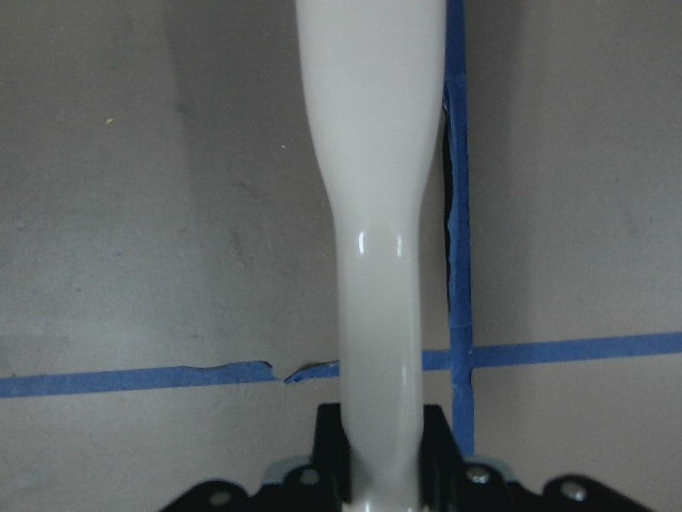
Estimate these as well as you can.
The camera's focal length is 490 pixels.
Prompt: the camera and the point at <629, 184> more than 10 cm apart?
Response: Yes

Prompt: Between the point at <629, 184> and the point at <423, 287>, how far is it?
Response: 9.2 cm

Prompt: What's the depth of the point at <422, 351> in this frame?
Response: Depth: 21.5 cm.

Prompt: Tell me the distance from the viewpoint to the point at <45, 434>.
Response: Around 22.6 cm.

